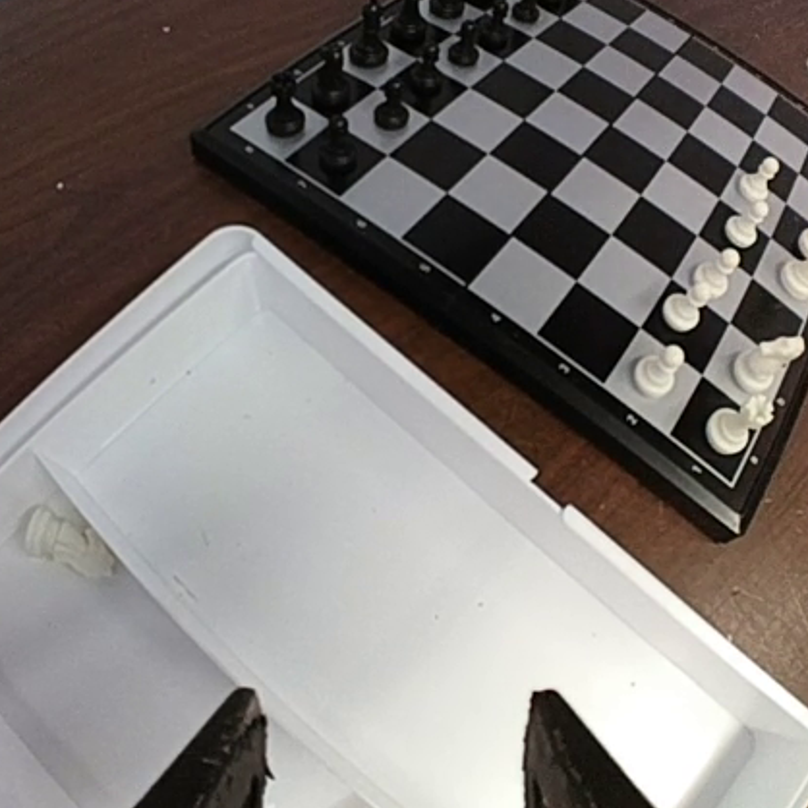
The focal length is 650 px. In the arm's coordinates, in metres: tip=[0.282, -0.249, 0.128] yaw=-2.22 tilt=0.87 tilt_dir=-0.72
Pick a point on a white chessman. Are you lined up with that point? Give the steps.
White chessman: pixel (762, 364)
Going straight down, the gripper lands at: (369, 697)
Offset right in the image ≈ 0.149 m
Offset up in the image ≈ 0.113 m
Image right, in the arm's axes = (cos(yaw), sin(yaw)) = (cos(-2.22), sin(-2.22)) = (-0.605, -0.797)
Image up, in the arm's axes = (-sin(yaw), cos(yaw)) = (0.797, -0.605)
Move = offset right × image right + offset up × image up = 0.149 × (-0.605, -0.797) + 0.113 × (0.797, -0.605) = (0.000, -0.187) m
Target = tip + move = (0.282, -0.249) + (0.000, -0.187) = (0.282, -0.436) m
Length of the move = √(0.000² + (-0.187)²) = 0.187 m
Lined up (within 0.02 m)? 0.187 ≥ 0.02, so no
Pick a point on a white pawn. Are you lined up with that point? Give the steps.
White pawn: pixel (654, 370)
Going straight down, the gripper lands at: (369, 697)
Offset right in the image ≈ 0.102 m
Offset up in the image ≈ 0.112 m
Image right, in the arm's axes = (cos(yaw), sin(yaw)) = (cos(-2.22), sin(-2.22)) = (-0.605, -0.797)
Image up, in the arm's axes = (-sin(yaw), cos(yaw)) = (0.797, -0.605)
Move = offset right × image right + offset up × image up = 0.102 × (-0.605, -0.797) + 0.112 × (0.797, -0.605) = (0.028, -0.149) m
Target = tip + move = (0.282, -0.249) + (0.028, -0.149) = (0.310, -0.398) m
Length of the move = √(0.028² + (-0.149)²) = 0.152 m
Lined up (within 0.02 m)? 0.152 ≥ 0.02, so no
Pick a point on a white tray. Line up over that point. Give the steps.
White tray: pixel (331, 544)
Going straight down, the gripper lands at: (369, 697)
Offset right in the image ≈ -0.013 m
Offset up in the image ≈ 0.052 m
Image right, in the arm's axes = (cos(yaw), sin(yaw)) = (cos(-2.22), sin(-2.22)) = (-0.605, -0.797)
Image up, in the arm's axes = (-sin(yaw), cos(yaw)) = (0.797, -0.605)
Move = offset right × image right + offset up × image up = -0.013 × (-0.605, -0.797) + 0.052 × (0.797, -0.605) = (0.049, -0.021) m
Target = tip + move = (0.282, -0.249) + (0.049, -0.021) = (0.331, -0.270) m
Length of the move = √(0.049² + (-0.021)²) = 0.053 m
Lined up before the move (within 0.02 m)? 0.053 ≥ 0.02, so no
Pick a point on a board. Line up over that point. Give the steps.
Board: pixel (555, 192)
Going straight down, the gripper lands at: (369, 697)
Offset right in the image ≈ 0.076 m
Offset up in the image ≈ 0.199 m
Image right, in the arm's axes = (cos(yaw), sin(yaw)) = (cos(-2.22), sin(-2.22)) = (-0.605, -0.797)
Image up, in the arm's axes = (-sin(yaw), cos(yaw)) = (0.797, -0.605)
Move = offset right × image right + offset up × image up = 0.076 × (-0.605, -0.797) + 0.199 × (0.797, -0.605) = (0.113, -0.181) m
Target = tip + move = (0.282, -0.249) + (0.113, -0.181) = (0.395, -0.430) m
Length of the move = √(0.113² + (-0.181)²) = 0.213 m
Lined up before the move (within 0.02 m)? 0.213 ≥ 0.02, so no
